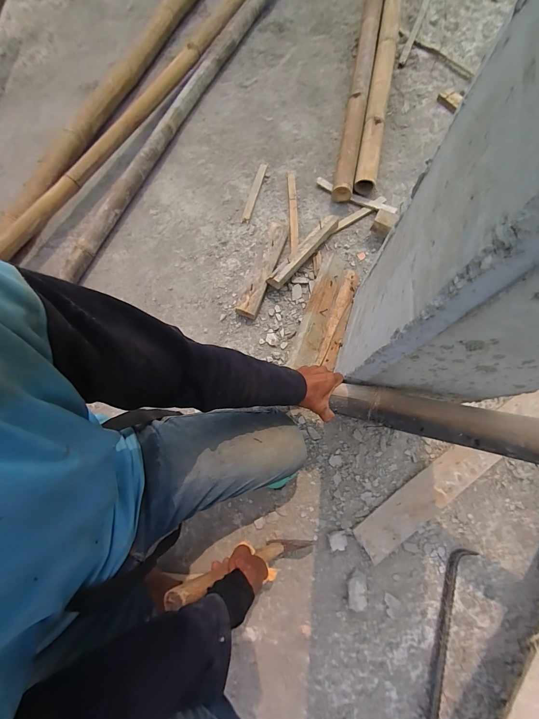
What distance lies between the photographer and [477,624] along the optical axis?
66.4 cm

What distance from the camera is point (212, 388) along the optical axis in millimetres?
418

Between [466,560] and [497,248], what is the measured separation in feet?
2.573

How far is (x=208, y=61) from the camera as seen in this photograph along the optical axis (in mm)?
1048

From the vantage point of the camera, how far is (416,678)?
2.114ft

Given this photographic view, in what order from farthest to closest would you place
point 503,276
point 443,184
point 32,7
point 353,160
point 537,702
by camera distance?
point 32,7 → point 353,160 → point 537,702 → point 443,184 → point 503,276

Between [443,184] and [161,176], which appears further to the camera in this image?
[161,176]

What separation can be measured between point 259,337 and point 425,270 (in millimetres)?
556

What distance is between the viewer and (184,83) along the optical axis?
1023mm

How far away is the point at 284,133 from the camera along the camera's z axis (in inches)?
40.77

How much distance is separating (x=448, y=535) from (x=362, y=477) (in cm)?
22.9

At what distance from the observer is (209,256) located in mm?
919

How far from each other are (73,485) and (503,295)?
1.261 feet

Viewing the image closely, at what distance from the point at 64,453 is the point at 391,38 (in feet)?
5.110

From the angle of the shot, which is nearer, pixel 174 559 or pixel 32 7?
pixel 174 559

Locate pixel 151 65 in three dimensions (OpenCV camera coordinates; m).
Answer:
(-0.414, -1.026, 1.065)

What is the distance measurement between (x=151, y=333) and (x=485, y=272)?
1.023 ft

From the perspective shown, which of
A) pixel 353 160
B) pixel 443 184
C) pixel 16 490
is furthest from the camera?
pixel 353 160

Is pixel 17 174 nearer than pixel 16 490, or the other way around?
pixel 16 490

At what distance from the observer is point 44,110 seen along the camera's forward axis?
108.3cm

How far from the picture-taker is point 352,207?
95.5 centimetres

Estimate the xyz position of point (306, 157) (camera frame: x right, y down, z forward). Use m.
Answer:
(0.122, -0.670, 1.008)

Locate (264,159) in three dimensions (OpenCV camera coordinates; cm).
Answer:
(-1.5, -66.2, 100.6)
